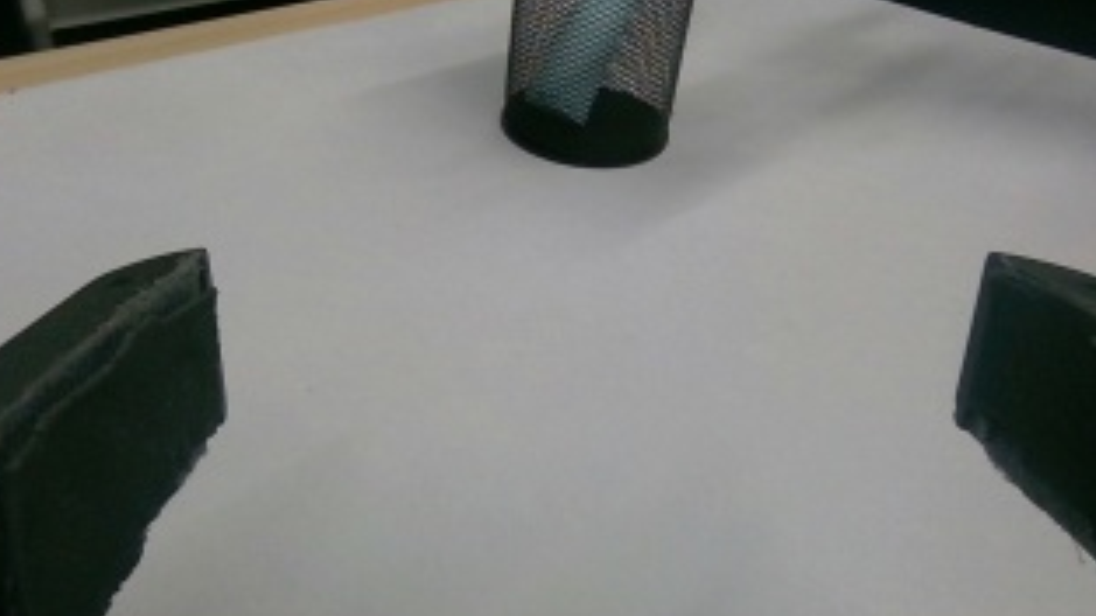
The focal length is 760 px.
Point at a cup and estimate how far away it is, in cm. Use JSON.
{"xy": [600, 5], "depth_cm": 30.8}
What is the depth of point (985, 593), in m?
0.191
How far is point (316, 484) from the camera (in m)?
0.198
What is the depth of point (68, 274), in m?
0.257
